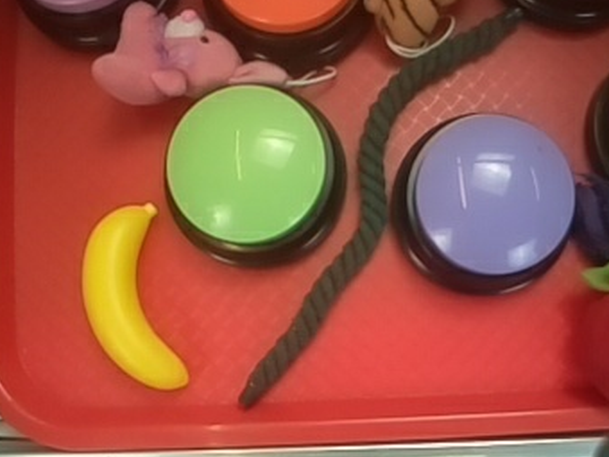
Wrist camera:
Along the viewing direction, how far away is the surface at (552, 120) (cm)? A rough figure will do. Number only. 30
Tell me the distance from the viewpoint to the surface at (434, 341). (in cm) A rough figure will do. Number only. 29
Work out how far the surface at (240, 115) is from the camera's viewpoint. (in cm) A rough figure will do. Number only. 28
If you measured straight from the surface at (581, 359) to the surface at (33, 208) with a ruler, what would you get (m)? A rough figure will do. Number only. 0.29
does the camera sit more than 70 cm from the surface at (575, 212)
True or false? False
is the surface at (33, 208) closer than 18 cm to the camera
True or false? False
